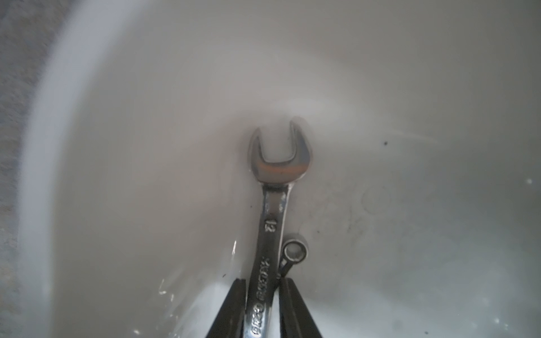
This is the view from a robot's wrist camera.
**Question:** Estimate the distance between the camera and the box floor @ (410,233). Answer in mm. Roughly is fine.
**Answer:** 89 millimetres or so.

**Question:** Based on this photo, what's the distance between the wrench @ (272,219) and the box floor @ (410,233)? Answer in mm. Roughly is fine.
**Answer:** approx 65 millimetres

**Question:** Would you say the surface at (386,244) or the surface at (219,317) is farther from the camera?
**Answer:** Looks like the surface at (386,244).

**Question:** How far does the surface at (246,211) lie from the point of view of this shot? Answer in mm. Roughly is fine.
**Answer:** The camera is 98 millimetres from the surface at (246,211).

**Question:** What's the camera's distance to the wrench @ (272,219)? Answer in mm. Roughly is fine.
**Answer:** Its depth is about 89 millimetres.

